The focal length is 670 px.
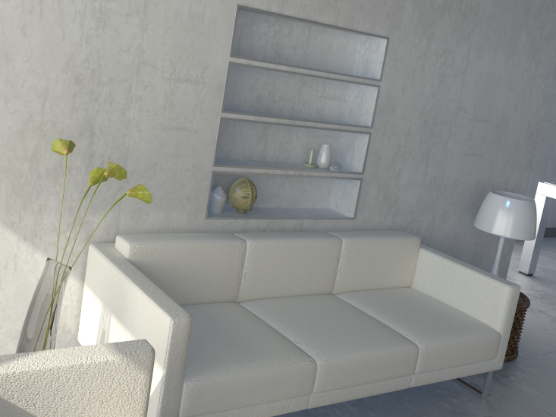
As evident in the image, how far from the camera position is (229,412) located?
244 cm

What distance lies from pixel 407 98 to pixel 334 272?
1056 millimetres

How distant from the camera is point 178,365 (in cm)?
226

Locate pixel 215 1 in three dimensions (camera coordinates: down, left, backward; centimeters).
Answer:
(-89, 27, -287)

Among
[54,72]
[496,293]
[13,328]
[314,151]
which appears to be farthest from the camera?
[314,151]

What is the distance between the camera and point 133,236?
280cm

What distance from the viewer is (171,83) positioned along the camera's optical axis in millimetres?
2866

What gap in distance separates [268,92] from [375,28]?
0.64m

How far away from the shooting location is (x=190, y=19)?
2.83 metres

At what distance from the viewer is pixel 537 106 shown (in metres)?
4.34

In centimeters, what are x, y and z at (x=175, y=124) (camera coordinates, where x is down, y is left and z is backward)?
(-37, 45, -293)

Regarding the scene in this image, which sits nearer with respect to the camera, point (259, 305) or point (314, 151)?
point (259, 305)

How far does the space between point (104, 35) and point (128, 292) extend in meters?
1.02

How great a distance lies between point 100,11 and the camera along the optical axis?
8.57ft

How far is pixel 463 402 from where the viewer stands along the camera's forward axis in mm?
3296

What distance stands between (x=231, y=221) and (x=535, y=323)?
2.54m

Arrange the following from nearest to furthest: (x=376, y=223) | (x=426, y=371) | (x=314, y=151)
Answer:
(x=426, y=371), (x=314, y=151), (x=376, y=223)

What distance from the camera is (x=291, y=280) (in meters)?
3.23

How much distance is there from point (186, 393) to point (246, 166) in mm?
1223

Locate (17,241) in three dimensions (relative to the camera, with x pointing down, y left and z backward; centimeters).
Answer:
(13, 104, -268)

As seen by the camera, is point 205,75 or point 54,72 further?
point 205,75

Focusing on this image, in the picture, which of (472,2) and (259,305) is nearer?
(259,305)

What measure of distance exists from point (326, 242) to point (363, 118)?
76 cm
